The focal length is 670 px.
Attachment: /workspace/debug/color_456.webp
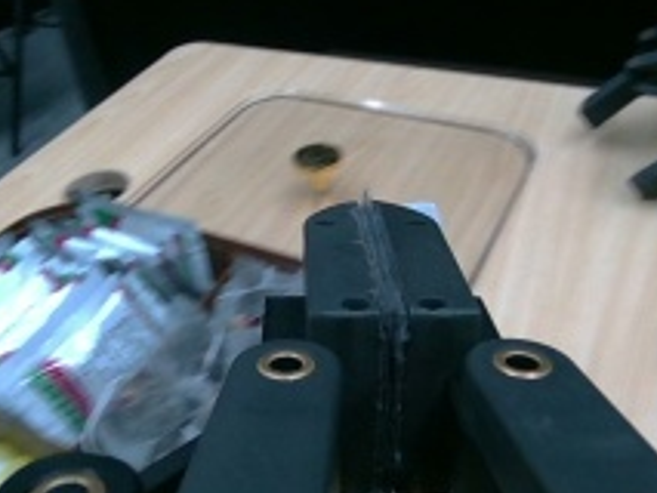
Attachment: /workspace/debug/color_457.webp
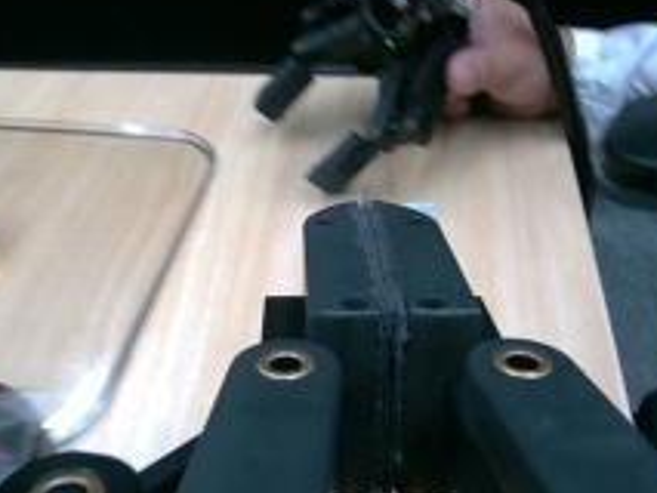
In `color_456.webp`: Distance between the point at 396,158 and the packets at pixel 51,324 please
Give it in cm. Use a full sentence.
The estimated distance from the packets at pixel 51,324 to the point at 396,158 is 28.5 centimetres.
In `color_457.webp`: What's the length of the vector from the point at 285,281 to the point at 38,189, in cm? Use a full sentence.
Measured in 3D, the distance from the point at 285,281 to the point at 38,189 is 18.1 centimetres.
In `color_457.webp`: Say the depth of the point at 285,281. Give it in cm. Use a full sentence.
From where the picture was taken, the point at 285,281 is about 35.6 centimetres away.
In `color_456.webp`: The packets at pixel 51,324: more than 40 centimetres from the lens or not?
no
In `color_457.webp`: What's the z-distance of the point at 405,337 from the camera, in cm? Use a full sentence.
In camera coordinates, the point at 405,337 has a depth of 8.7 centimetres.
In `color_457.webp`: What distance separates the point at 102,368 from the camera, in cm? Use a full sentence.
The camera sees the point at 102,368 at a depth of 31.6 centimetres.
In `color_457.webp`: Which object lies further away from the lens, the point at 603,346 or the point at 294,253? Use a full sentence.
Of the point at 603,346 and the point at 294,253, the one sitting further away is the point at 294,253.
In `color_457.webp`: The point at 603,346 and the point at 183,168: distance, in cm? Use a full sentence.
The point at 183,168 lies at a distance from the point at 603,346 of about 27.1 centimetres.
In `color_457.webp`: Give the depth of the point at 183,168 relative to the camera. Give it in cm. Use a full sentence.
The point at 183,168 has a depth from the camera of 43.3 centimetres.
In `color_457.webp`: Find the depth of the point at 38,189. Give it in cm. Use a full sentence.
The range from the camera to the point at 38,189 is 42.1 centimetres.
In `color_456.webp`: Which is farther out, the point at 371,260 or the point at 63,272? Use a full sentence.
Given the point at 371,260 and the point at 63,272, the farther one from the lens is the point at 63,272.
